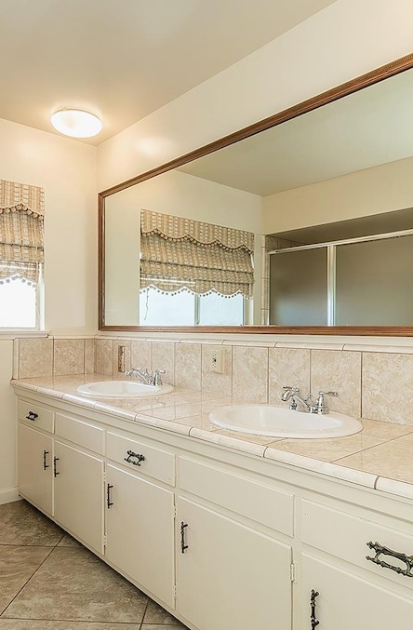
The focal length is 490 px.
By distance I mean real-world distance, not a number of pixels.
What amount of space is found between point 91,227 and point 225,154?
1.45 meters

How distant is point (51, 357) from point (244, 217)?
5.63ft

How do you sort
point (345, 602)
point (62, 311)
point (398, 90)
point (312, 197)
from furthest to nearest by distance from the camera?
point (62, 311)
point (312, 197)
point (398, 90)
point (345, 602)

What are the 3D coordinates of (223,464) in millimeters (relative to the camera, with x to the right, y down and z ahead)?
(57, 481, 1581)

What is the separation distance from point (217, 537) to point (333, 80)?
5.76 feet

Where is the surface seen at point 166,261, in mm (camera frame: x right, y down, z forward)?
(-226, -314, 2867)

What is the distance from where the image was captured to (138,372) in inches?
115

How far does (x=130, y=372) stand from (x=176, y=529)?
1371 mm

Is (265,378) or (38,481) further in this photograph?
(38,481)

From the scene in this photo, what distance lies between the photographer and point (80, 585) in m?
2.20

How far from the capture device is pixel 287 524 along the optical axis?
136cm

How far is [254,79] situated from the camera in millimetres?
2292

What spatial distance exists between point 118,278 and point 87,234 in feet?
1.57

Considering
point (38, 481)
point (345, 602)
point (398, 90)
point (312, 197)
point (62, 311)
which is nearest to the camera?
point (345, 602)

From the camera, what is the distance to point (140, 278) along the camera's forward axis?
3069 millimetres

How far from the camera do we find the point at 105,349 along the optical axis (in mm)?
3412

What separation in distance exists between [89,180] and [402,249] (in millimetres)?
2481

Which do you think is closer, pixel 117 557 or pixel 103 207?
pixel 117 557

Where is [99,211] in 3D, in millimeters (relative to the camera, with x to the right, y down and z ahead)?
(-743, -726, 3492)

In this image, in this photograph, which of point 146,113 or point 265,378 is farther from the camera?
point 146,113

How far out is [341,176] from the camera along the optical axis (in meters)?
1.93

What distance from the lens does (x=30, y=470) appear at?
298cm

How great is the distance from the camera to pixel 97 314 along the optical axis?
354 cm
